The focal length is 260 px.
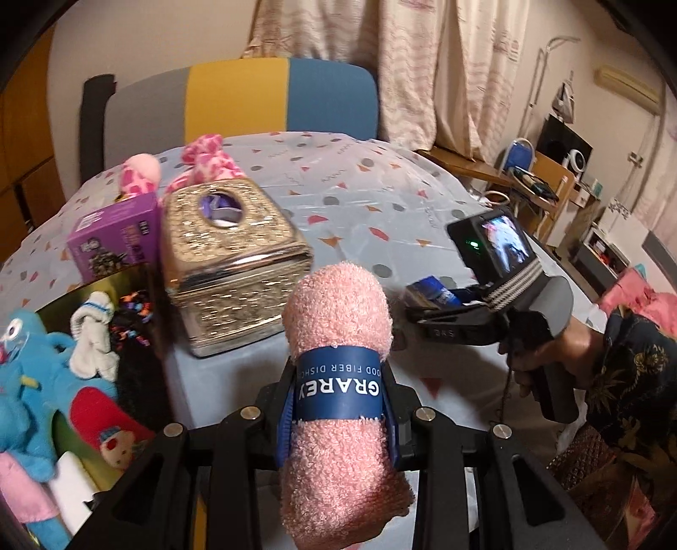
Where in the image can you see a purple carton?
(113,237)

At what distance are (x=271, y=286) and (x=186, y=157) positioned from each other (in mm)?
268

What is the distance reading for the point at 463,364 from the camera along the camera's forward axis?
0.249m

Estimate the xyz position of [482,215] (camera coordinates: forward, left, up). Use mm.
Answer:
(174, -114, 62)

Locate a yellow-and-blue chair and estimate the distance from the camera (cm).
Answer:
(254, 97), 67.7 cm

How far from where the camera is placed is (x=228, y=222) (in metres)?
0.191

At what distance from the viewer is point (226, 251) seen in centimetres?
16.9

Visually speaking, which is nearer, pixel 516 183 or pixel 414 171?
pixel 414 171

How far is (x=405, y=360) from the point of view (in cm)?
24.5

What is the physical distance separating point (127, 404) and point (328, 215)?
15.32 inches

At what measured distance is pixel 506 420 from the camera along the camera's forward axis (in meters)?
0.199

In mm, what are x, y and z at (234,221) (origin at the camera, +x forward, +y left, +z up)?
(196, 84, 61)

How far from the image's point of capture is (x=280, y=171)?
1.791 ft

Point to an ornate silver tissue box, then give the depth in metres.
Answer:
(232, 263), 0.167 metres

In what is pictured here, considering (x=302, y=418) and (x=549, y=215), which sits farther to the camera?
(x=549, y=215)

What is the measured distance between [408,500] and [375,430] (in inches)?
1.18

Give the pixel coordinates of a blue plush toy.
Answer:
(25, 381)

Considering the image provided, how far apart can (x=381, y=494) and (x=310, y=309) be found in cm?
7.8

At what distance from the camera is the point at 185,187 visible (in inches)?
9.96

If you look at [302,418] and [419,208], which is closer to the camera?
[302,418]

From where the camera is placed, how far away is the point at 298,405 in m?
0.088

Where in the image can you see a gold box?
(51, 487)

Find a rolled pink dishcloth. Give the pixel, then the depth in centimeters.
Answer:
[339,321], 10.3 centimeters
